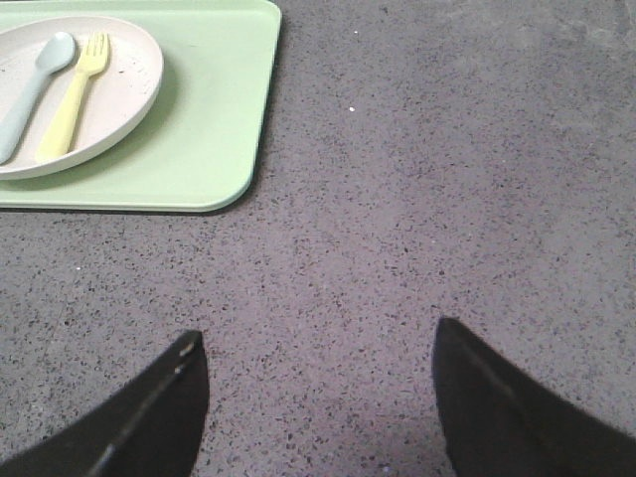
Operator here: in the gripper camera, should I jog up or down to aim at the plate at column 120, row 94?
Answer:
up
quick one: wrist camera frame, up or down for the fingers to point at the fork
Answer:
up
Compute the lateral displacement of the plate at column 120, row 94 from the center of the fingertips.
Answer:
left by 172 mm
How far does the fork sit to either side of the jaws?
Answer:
left by 206 mm
